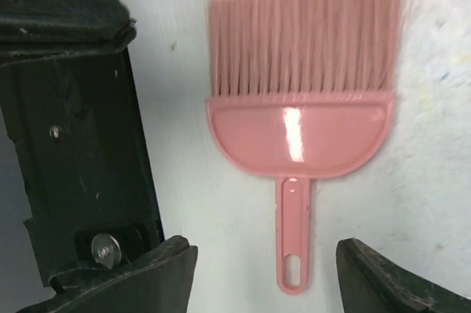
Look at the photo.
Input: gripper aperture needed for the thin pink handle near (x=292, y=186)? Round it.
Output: 2cm
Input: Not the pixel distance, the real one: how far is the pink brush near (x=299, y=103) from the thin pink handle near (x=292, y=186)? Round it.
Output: 5cm
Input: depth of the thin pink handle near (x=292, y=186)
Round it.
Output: 25cm
